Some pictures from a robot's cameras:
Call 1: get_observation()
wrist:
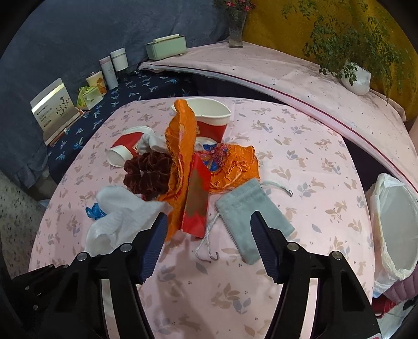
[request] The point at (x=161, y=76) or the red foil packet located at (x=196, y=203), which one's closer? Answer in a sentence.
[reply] The red foil packet located at (x=196, y=203) is nearer the lens.
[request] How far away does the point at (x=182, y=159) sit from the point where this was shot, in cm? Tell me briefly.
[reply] 15.1 centimetres or so.
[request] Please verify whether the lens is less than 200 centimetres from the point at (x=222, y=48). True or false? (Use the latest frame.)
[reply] true
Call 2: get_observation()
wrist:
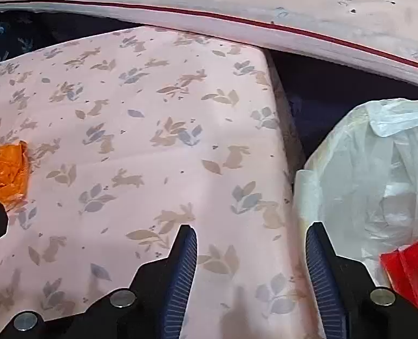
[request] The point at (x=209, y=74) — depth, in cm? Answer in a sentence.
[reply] That's 33.5 centimetres.
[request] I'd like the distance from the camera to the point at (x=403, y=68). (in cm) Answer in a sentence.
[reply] I'd say 27.9 centimetres.
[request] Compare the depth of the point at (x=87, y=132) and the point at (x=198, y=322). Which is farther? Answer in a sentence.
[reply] The point at (x=87, y=132) is farther.
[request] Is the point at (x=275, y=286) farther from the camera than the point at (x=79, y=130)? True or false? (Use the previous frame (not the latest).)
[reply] false
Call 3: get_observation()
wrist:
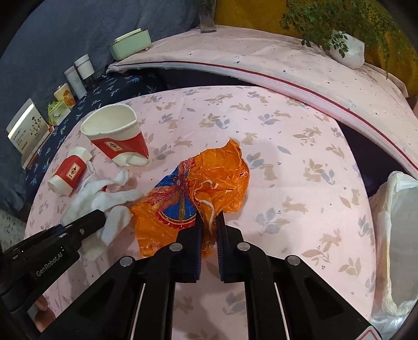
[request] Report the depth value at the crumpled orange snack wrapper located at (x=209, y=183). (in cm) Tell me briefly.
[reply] 11.3 centimetres.
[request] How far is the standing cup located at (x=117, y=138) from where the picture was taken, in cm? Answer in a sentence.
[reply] It's roughly 15.0 centimetres from the lens.
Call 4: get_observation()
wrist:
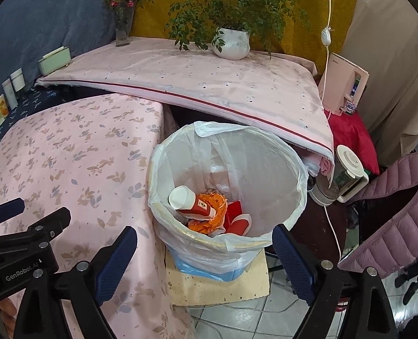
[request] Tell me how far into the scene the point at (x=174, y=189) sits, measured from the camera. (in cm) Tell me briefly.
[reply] Somewhere near 35.7 centimetres.
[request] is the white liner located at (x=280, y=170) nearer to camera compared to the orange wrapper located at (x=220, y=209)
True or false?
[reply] true
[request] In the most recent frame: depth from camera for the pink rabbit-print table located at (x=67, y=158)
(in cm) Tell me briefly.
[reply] Approximately 28.0 centimetres.
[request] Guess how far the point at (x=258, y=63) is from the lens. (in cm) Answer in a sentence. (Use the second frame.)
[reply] The point at (x=258, y=63) sits about 34.4 centimetres away.
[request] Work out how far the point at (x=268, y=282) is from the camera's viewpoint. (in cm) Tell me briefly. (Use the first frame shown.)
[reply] Roughly 15.4 centimetres.
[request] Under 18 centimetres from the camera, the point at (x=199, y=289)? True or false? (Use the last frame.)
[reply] false
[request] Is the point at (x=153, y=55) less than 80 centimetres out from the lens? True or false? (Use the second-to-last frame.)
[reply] true
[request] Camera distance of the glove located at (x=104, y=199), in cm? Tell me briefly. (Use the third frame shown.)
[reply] Close to 13.7 centimetres.
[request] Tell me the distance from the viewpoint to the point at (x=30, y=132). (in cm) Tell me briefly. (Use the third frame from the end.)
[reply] 33.5 centimetres or so.
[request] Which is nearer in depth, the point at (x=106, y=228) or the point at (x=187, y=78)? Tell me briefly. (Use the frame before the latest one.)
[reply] The point at (x=106, y=228), by the look of it.
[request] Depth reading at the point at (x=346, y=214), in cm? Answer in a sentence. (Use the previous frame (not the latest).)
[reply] I'd say 13.3 centimetres.
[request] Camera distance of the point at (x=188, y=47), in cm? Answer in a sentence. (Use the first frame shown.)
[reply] It's roughly 82.1 centimetres from the lens.
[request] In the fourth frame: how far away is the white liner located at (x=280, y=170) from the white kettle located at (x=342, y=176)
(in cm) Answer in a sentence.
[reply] That's roughly 35.0 centimetres.
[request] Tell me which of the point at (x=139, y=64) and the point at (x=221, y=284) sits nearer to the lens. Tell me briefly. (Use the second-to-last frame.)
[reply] Looks like the point at (x=221, y=284).
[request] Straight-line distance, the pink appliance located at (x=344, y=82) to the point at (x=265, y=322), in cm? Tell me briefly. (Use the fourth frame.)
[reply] Roughly 116.0 centimetres.
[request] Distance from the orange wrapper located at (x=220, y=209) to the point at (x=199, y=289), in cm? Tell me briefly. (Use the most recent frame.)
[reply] Around 20.8 centimetres, point to point.
